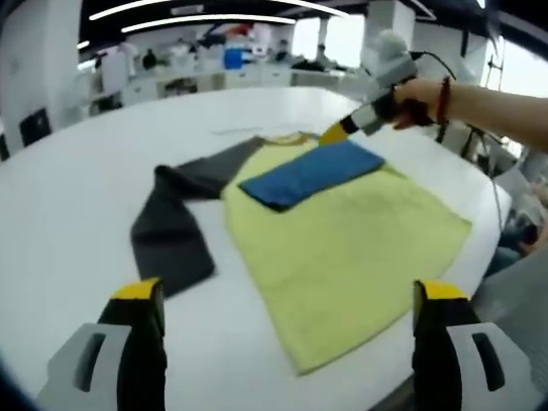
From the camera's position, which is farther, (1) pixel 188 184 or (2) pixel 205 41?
(2) pixel 205 41

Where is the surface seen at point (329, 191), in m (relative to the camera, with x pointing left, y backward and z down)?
(-0.086, -0.327, -0.022)

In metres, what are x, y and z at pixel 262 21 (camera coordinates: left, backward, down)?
(0.430, -4.580, -5.351)

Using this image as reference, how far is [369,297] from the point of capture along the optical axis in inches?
7.40

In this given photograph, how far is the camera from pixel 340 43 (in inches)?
163.62

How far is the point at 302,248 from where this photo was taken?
9.41 inches

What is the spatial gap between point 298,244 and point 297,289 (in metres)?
0.06

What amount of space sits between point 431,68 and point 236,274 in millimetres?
5041

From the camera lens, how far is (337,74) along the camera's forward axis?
2.37 m

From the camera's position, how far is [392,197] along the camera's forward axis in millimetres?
322

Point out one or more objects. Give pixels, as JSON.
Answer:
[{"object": "round white tabletop", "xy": [46, 208]}]

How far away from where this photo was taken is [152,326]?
6.7cm

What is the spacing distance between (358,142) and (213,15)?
6470 millimetres

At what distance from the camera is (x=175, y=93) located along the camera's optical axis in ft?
12.56

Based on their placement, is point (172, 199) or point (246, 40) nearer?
point (172, 199)

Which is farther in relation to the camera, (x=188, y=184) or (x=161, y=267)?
(x=188, y=184)

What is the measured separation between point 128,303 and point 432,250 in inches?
12.67

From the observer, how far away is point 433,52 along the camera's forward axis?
2.62 m
